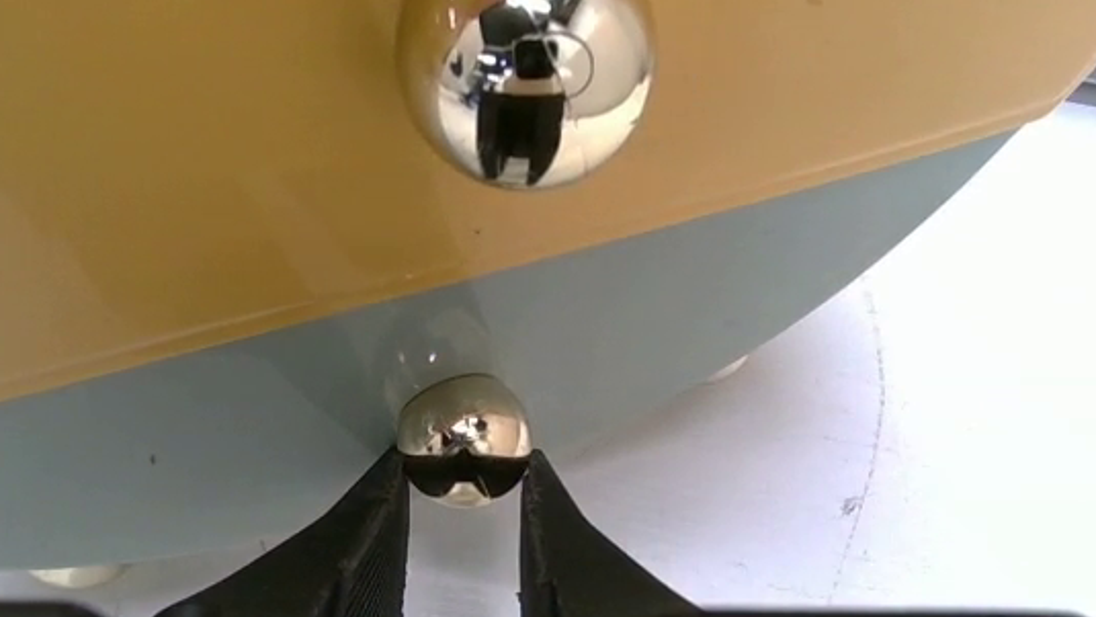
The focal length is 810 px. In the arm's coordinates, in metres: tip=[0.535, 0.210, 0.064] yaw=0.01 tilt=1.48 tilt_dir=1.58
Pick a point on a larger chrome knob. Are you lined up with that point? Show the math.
Larger chrome knob: pixel (527, 46)
Spot straight below the gripper: (462, 470)
Gap right in the picture ≈ 0.005 m
Gap up in the picture ≈ -0.003 m
Picture right, in the arm's axes = (cos(yaw), sin(yaw)) = (cos(0.01), sin(0.01)) = (1.000, 0.010)
Picture up, in the arm's axes = (-sin(yaw), cos(yaw)) = (-0.010, 1.000)
Move = gap right × picture right + gap up × picture up = 0.005 × (1.000, 0.010) + (-0.003) × (-0.010, 1.000) = (0.005, -0.003) m
New position = tip + move = (0.535, 0.210) + (0.005, -0.003) = (0.540, 0.207) m
Distance to move = √(0.005² + (-0.003)²) = 0.006 m
Lined up (within 0.02 m)? 0.006 < 0.02, so yes
